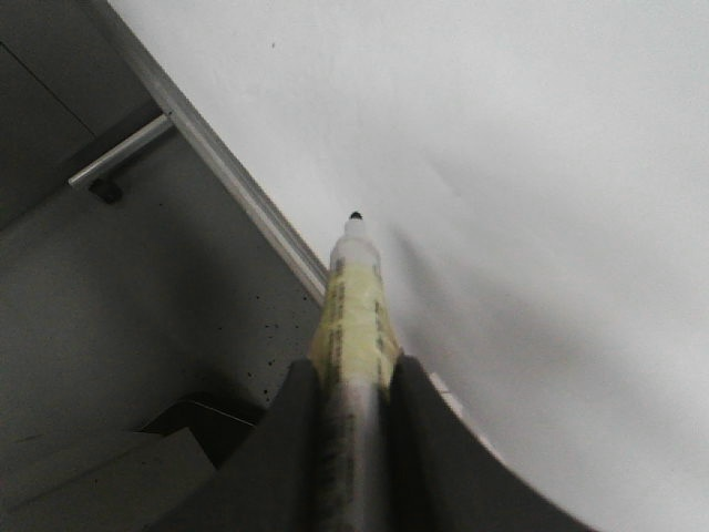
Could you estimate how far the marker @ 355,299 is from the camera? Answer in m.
about 0.135m
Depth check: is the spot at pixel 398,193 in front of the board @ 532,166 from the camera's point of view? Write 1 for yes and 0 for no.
0
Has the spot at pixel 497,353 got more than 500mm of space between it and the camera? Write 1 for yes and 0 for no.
0
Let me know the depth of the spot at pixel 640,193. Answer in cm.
about 17.6cm
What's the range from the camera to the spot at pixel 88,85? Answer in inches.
about 41.4in
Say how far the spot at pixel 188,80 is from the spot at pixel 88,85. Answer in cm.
about 87.7cm
